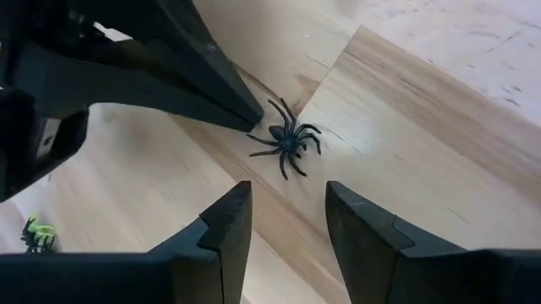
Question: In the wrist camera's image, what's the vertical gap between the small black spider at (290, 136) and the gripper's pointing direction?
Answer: Up: 0.7 inches.

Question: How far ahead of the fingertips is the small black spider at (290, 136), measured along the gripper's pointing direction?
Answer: 0.7 inches.

